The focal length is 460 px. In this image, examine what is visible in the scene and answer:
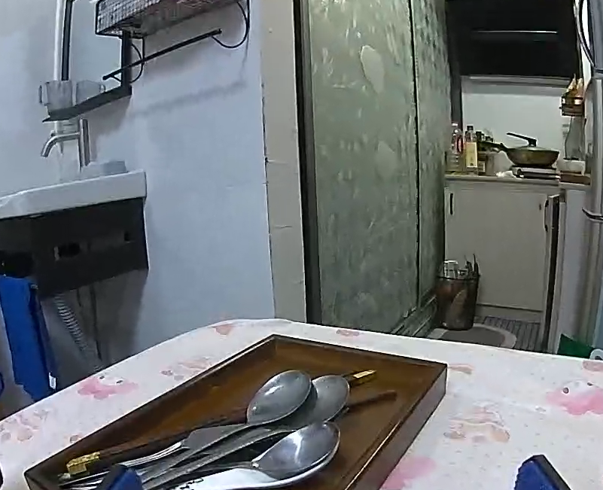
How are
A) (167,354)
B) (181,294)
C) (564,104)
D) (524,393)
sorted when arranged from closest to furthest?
(524,393) → (167,354) → (181,294) → (564,104)

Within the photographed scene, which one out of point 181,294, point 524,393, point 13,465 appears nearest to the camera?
point 13,465

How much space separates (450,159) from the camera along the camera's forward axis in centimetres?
230.2

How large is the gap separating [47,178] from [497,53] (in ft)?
7.826

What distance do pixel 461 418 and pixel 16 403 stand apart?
4.323 feet

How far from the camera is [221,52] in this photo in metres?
0.954

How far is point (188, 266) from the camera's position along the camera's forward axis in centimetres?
110.7

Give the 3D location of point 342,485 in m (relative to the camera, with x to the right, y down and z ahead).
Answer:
(0.020, 0.124, 0.216)

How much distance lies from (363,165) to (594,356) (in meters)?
0.909

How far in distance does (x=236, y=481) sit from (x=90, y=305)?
1.259 metres

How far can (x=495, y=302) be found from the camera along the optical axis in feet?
7.282

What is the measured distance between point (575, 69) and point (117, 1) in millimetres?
2369

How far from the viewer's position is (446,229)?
230.9cm

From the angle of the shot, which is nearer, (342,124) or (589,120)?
(589,120)

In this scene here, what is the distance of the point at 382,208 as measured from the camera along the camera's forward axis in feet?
5.296

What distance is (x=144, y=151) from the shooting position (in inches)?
44.49

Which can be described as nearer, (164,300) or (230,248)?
(230,248)

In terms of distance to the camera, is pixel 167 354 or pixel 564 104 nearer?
pixel 167 354

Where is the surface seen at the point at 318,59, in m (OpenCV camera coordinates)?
(0.038, -0.503, 1.180)

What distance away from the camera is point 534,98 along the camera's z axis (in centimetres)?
238.0

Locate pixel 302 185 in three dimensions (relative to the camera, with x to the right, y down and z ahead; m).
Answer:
(0.001, -0.146, 1.126)

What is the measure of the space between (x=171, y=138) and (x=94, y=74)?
43.1cm

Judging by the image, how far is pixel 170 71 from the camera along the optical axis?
1.040 m
